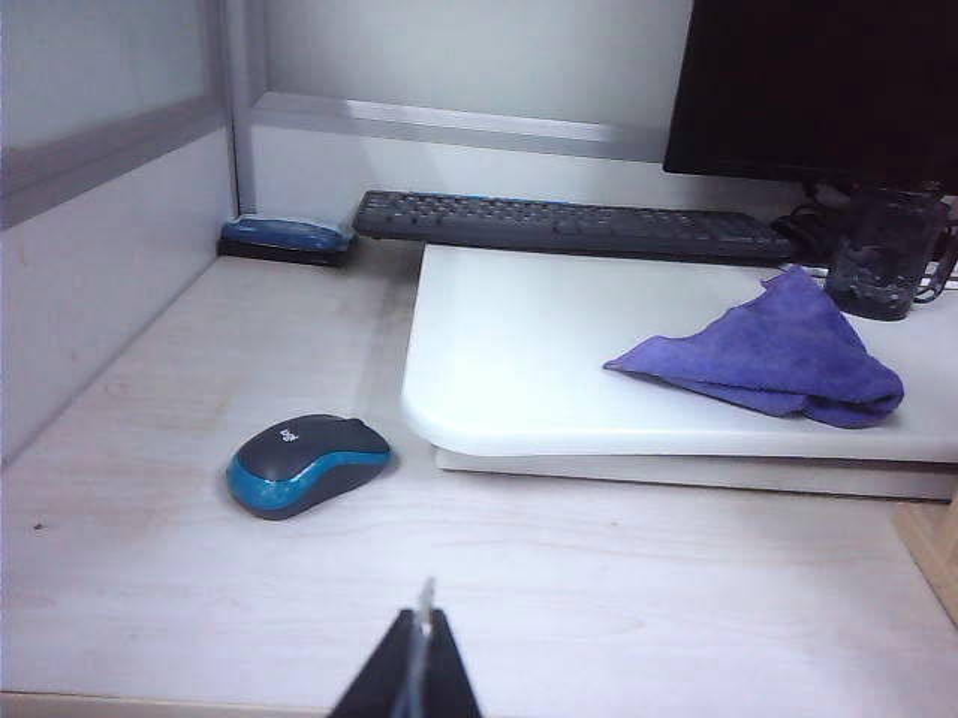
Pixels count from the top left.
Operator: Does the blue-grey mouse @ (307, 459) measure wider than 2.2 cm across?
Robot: Yes
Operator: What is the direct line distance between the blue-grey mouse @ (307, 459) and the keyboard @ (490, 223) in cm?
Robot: As the crow flies, the blue-grey mouse @ (307, 459) to the keyboard @ (490, 223) is 37.5 cm.
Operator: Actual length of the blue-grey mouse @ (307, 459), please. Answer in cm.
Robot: Physically, the blue-grey mouse @ (307, 459) is about 8.5 cm in length.
